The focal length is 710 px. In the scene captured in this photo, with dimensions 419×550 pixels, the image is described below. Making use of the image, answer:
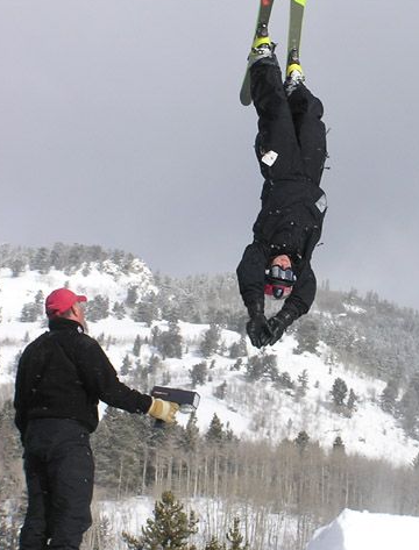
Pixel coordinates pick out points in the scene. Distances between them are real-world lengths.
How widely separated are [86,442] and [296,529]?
2935 inches

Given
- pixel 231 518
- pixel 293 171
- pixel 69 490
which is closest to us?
pixel 69 490

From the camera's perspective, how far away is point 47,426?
5.09 metres

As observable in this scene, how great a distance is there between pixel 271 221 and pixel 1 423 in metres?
76.0

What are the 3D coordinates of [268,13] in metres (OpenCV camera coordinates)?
(0.68, -3.01, 8.14)

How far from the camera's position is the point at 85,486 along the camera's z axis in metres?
5.04

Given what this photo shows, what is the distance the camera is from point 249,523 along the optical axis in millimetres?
72412

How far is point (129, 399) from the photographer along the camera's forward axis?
5176mm

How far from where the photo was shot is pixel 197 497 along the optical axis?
3096 inches

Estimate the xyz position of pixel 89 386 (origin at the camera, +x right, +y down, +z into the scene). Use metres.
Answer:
(-0.87, 0.80, 5.18)

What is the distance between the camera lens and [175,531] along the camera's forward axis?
2922 cm

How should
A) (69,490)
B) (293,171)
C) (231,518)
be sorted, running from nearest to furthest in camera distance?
(69,490) < (293,171) < (231,518)

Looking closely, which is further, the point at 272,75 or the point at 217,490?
the point at 217,490

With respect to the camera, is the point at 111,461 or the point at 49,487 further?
the point at 111,461

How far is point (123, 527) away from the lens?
68.3 metres

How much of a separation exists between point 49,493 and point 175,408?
1.07 m

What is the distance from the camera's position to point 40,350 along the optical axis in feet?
17.2

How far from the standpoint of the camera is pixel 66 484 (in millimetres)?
4942

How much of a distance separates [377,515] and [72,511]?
9.40ft

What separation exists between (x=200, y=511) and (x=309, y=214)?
72296 millimetres

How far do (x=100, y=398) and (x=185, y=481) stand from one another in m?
77.4

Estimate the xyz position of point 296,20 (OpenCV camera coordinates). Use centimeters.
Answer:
(104, -306, 850)

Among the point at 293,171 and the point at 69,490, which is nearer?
the point at 69,490
